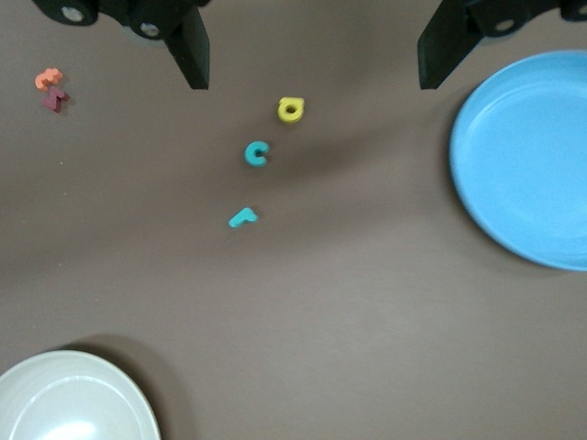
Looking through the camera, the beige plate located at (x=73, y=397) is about thirty-four centimetres away.
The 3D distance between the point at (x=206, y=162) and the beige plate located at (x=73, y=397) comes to twenty-six centimetres.
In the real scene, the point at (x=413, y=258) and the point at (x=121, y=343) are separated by twenty-nine centimetres, point to point.
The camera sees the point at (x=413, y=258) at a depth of thirty-three centimetres.
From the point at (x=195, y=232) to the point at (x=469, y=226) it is twenty-six centimetres.
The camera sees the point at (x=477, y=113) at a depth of thirty-three centimetres.
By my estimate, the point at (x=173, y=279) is thirty-five centimetres from the camera.
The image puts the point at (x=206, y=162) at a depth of thirty-seven centimetres.
